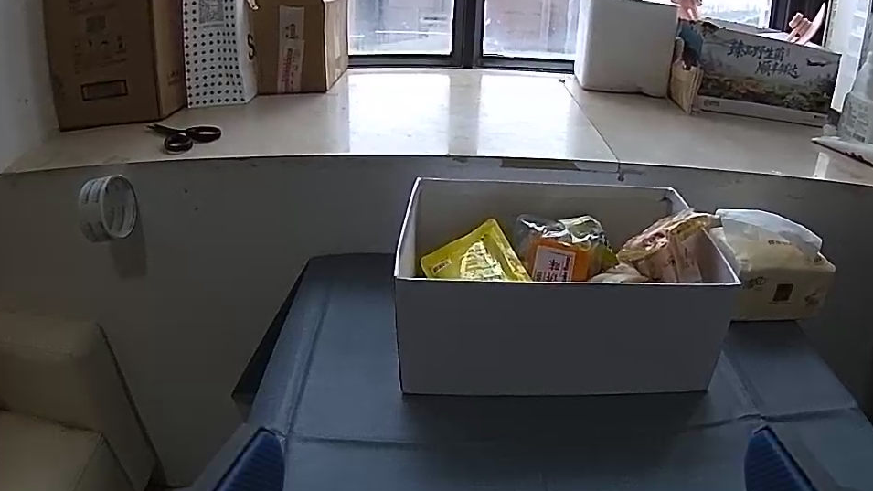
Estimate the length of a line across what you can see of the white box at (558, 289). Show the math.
True size ≈ 28.0 cm
Edge pixels: (395, 285), (737, 295)
Size in pixels = √((737 - 395)² + (295 - 285)²) = 342 px
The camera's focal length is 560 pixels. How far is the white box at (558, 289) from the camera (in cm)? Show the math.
Depth = focal length · true size / size in pixels = 560 · 28.0 / 342 = 45.8 cm
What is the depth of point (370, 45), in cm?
109.0
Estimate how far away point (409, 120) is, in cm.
75.4
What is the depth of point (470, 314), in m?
0.438
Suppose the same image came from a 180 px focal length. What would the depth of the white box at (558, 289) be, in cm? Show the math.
Depth = focal length · true size / size in pixels = 180 · 28.0 / 342 = 14.7 cm
